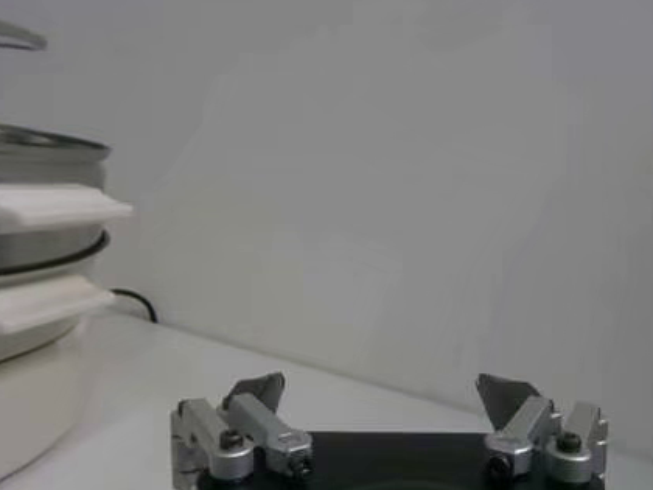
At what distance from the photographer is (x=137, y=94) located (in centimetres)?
64.5

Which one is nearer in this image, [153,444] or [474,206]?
[153,444]

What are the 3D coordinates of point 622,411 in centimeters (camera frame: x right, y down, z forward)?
(29.6, 16.6, 48.8)

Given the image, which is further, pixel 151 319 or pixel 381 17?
pixel 151 319

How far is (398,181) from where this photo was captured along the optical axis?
537 mm

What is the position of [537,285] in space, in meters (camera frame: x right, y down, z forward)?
(0.211, 0.040, 0.501)

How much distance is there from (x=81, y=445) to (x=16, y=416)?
7.5cm

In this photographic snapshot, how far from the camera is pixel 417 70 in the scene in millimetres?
518

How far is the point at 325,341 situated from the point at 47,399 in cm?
30.3

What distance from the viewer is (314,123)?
56.4cm

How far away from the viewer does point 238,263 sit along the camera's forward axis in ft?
2.02

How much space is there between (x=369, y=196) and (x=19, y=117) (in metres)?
0.50

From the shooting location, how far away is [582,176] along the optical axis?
0.47 m

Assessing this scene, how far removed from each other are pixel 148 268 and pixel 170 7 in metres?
0.31

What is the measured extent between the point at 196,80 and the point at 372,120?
219mm

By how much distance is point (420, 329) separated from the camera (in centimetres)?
54.9

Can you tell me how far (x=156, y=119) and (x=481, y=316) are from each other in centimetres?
44.3

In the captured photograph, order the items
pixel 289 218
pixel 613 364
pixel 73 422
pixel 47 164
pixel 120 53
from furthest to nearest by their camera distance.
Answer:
pixel 120 53 → pixel 289 218 → pixel 613 364 → pixel 73 422 → pixel 47 164

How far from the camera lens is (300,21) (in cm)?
55.8

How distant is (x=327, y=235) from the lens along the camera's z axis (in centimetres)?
57.3

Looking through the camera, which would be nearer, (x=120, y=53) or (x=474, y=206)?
(x=474, y=206)

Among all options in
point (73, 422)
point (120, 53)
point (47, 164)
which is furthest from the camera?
point (120, 53)

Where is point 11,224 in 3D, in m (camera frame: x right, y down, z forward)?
(-0.156, -0.010, 0.265)
